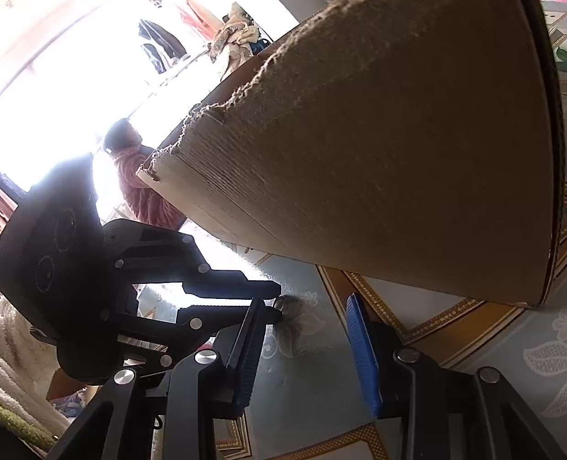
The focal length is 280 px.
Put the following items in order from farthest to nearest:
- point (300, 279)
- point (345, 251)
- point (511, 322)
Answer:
1. point (300, 279)
2. point (345, 251)
3. point (511, 322)

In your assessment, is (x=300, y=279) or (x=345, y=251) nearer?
(x=345, y=251)

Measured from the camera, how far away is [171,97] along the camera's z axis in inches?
87.31

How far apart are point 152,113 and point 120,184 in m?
1.187

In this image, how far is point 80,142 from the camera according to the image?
181.1cm

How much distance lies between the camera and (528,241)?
0.049m

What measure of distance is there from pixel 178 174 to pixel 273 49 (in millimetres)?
240

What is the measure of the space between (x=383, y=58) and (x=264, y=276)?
7.02 inches

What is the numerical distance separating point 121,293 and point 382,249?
15.4 centimetres

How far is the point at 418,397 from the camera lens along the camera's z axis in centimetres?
5.6

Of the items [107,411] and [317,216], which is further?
[317,216]

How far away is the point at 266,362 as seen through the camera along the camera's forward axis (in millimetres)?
149

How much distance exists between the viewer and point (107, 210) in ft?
6.814

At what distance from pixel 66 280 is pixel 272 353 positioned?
0.123 m

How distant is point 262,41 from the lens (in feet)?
5.861

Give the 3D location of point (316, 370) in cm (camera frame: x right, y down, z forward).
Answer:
(1.5, 6.9, 12.4)

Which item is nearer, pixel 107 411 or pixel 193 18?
pixel 107 411

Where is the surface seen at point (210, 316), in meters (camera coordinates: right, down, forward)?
(-0.041, 0.048, 0.148)

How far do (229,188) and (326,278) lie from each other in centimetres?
7.5

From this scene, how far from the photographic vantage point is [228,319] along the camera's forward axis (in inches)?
5.86

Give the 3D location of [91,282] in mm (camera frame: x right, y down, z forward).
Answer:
(-117, 30, 138)

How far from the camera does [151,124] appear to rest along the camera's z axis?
85.71 inches

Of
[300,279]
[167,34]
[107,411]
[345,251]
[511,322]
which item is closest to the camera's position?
[107,411]
